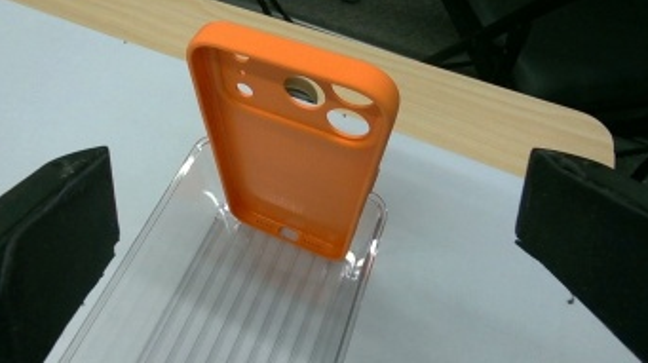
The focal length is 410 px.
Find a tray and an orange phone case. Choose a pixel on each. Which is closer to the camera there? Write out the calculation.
Tray: at (219, 295), depth ≈ 23.8 cm
Orange phone case: at (301, 105), depth ≈ 16.0 cm
Compare the depths: 16.0 < 23.8
Answer: orange phone case
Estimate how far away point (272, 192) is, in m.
0.221
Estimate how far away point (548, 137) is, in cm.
32.3
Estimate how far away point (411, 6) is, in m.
1.335
